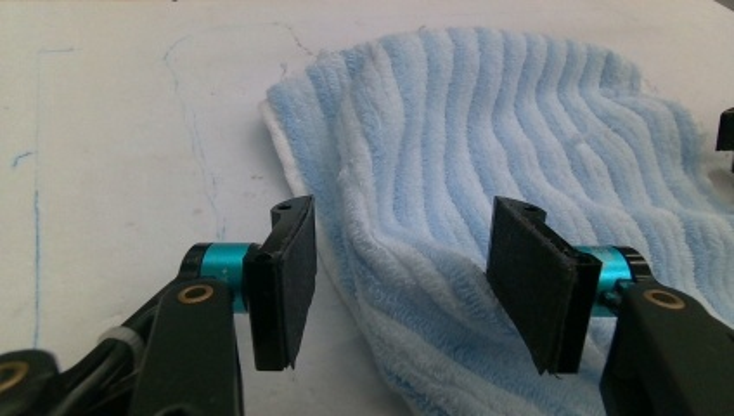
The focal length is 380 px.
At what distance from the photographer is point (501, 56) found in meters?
0.17

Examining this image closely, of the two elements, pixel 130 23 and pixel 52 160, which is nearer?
pixel 52 160

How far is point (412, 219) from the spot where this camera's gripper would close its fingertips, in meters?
0.02

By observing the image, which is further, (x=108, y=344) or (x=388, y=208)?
(x=388, y=208)

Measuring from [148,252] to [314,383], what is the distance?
0.228 ft

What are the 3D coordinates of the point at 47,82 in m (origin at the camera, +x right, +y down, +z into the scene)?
(-0.139, -0.055, 0.162)

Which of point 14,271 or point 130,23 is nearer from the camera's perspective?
point 14,271

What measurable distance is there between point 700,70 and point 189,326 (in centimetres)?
42.1

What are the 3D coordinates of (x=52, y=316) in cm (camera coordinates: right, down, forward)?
(-9.0, 3.1, 10.7)

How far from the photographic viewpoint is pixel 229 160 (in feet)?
0.51

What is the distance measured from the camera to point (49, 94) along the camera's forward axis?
0.16 metres

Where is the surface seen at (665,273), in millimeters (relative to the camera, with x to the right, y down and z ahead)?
(118, 26, 148)

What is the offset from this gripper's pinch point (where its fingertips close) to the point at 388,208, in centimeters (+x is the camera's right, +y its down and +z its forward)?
(-0.2, -0.7, 1.5)

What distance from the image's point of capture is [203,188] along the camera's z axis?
14.4 cm

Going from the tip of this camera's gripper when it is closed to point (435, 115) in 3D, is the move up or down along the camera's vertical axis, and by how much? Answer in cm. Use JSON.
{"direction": "up", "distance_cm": 4.7}

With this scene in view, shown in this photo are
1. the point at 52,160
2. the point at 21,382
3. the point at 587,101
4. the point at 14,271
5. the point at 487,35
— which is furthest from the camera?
the point at 587,101

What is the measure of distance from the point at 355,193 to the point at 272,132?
52mm

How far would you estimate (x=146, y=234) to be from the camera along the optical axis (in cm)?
12.8

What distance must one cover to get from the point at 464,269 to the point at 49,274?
0.406 feet

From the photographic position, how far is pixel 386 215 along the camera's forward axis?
12.5 cm

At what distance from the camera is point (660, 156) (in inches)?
7.07

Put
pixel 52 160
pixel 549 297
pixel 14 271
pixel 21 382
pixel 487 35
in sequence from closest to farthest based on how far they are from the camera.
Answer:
1. pixel 21 382
2. pixel 549 297
3. pixel 14 271
4. pixel 52 160
5. pixel 487 35

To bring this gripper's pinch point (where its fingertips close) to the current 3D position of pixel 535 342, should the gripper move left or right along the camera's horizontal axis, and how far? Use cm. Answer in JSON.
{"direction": "right", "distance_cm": 2.5}

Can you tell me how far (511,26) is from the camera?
293 mm

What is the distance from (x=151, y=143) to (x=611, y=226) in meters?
0.19

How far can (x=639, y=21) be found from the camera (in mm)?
357

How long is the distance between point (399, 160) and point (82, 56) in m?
0.16
